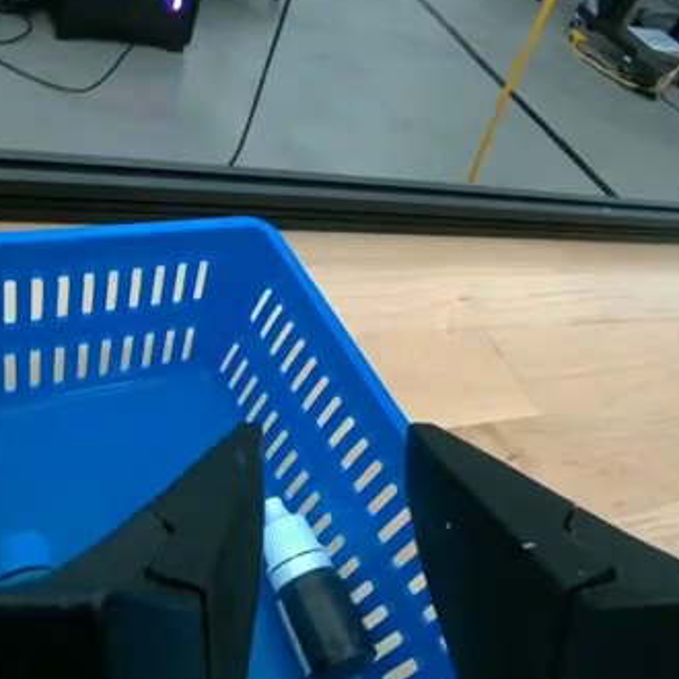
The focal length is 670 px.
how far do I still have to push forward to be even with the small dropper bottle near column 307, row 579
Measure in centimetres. Still 4.4 cm.
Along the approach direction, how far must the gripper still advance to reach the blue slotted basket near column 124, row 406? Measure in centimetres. Around 9.3 cm forward.
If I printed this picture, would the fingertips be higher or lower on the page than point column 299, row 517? The fingertips are higher in the picture.
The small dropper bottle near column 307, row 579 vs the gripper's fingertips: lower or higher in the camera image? The small dropper bottle near column 307, row 579 is lower in the camera image.
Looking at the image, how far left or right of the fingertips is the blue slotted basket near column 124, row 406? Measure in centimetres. Roughly 5.7 cm to the left.
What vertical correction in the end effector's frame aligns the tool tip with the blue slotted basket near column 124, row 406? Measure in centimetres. For the arm to point straight at the blue slotted basket near column 124, row 406, its up/down shift in the gripper frame is 3.9 cm down.
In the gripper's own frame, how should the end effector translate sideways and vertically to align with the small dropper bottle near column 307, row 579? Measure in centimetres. It's 0.1 cm to the left and 6.4 cm down in the gripper's frame.
